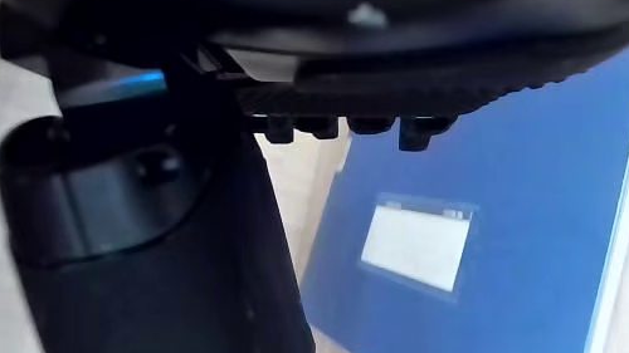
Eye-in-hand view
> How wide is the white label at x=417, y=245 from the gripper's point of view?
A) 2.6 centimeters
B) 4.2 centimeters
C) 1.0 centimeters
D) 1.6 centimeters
B
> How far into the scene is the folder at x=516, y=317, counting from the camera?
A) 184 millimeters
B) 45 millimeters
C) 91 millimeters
A
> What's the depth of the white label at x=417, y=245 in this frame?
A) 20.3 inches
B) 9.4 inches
B
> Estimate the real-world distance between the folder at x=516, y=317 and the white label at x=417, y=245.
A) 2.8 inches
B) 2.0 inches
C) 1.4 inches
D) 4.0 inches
A
